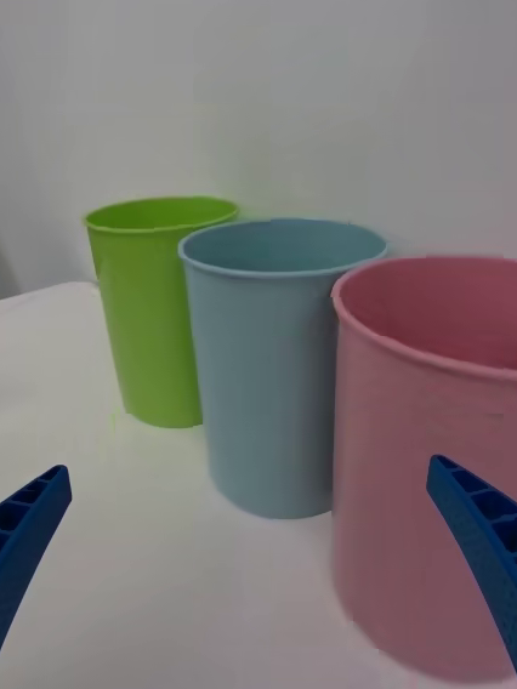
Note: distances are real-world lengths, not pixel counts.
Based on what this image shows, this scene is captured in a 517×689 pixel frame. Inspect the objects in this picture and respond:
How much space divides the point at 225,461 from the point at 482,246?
26.7 cm

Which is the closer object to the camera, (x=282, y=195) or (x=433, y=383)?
(x=433, y=383)

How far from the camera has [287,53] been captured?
42.4cm

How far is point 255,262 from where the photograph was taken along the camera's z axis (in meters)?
0.446

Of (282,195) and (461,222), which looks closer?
(461,222)

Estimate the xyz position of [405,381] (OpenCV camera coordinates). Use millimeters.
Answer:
(66, 17, 217)

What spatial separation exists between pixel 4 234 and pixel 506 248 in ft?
4.490

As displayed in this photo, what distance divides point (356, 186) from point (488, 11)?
0.495 feet

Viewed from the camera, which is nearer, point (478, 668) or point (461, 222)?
point (478, 668)

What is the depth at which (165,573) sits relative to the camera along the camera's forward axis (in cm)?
36.5

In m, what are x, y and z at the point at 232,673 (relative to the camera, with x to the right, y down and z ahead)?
(-0.016, 0.208, 0.299)

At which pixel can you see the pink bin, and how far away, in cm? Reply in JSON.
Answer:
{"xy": [397, 506], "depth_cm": 25.6}

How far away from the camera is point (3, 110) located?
3.354 feet

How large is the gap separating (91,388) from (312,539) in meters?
0.350

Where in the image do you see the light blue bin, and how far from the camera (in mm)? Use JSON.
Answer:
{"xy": [271, 360], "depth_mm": 336}

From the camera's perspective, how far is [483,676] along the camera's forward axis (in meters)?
0.289

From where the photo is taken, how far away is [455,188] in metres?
0.356

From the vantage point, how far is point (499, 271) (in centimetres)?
31.7

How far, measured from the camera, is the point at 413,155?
371 mm
